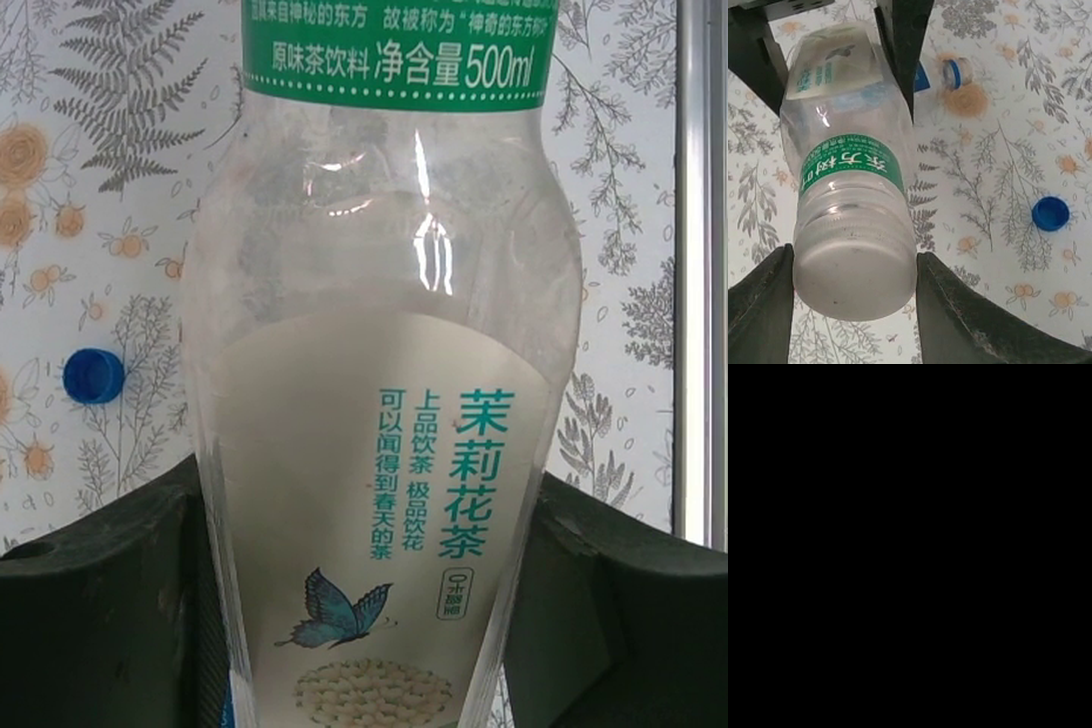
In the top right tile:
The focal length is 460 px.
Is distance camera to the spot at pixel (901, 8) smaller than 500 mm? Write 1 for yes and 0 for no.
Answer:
1
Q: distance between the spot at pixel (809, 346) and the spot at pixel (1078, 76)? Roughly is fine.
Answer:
384 mm
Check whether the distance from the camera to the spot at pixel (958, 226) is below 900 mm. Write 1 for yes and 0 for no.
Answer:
1
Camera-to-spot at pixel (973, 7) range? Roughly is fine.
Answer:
534 mm
